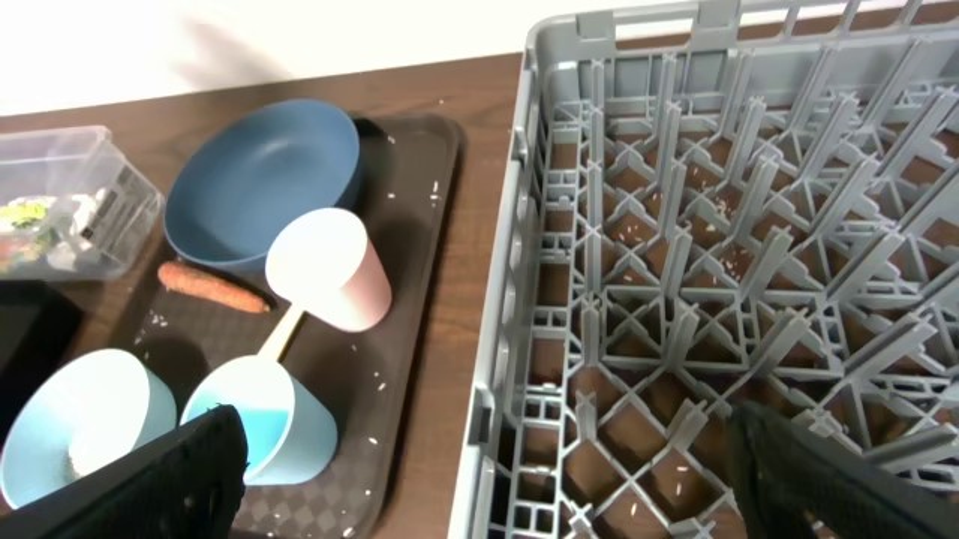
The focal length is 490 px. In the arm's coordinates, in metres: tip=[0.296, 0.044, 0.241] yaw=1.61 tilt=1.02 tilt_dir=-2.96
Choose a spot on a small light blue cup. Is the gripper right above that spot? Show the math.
Small light blue cup: at (294, 410)
Where the gripper would land: (567, 537)
Offset right in the picture: about -0.149 m
Offset up in the picture: about 0.062 m
Picture right, in the arm's axes = (cos(yaw), sin(yaw)) = (cos(1.61), sin(1.61)) = (-0.039, 0.999)
Picture up, in the arm's axes = (-sin(yaw), cos(yaw)) = (-0.999, -0.039)
Move = offset right * picture right + offset up * picture up = -0.149 * (-0.039, 0.999) + 0.062 * (-0.999, -0.039) = (-0.056, -0.151) m
New position = tip + move = (0.296, 0.044) + (-0.056, -0.151) = (0.240, -0.107) m
Length of the move = sqrt((-0.056)^2 + (-0.151)^2) = 0.161 m
Lined up (within 0.02 m)? 0.161 >= 0.02, so no
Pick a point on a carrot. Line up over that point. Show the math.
Carrot: at (185, 279)
Where the gripper would land: (567, 537)
Offset right in the picture: about -0.324 m
Offset up in the picture: about 0.208 m
Picture right, in the arm's axes = (cos(yaw), sin(yaw)) = (cos(1.61), sin(1.61)) = (-0.039, 0.999)
Picture up, in the arm's axes = (-sin(yaw), cos(yaw)) = (-0.999, -0.039)
Move = offset right * picture right + offset up * picture up = -0.324 * (-0.039, 0.999) + 0.208 * (-0.999, -0.039) = (-0.195, -0.332) m
New position = tip + move = (0.296, 0.044) + (-0.195, -0.332) = (0.101, -0.288) m
Length of the move = sqrt((-0.195)^2 + (-0.332)^2) = 0.385 m
Already lined up (within 0.02 m)? 0.385 >= 0.02, so no
